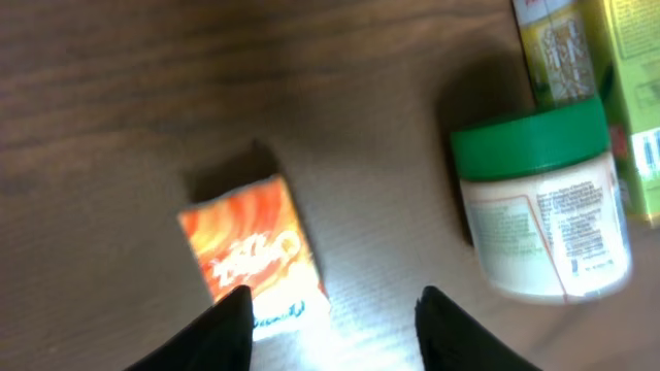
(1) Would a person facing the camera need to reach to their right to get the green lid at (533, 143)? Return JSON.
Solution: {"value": "no"}
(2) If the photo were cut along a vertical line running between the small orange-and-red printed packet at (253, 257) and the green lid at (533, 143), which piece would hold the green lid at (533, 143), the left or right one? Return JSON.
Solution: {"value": "right"}
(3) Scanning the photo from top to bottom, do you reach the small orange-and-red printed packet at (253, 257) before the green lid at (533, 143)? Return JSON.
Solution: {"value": "no"}
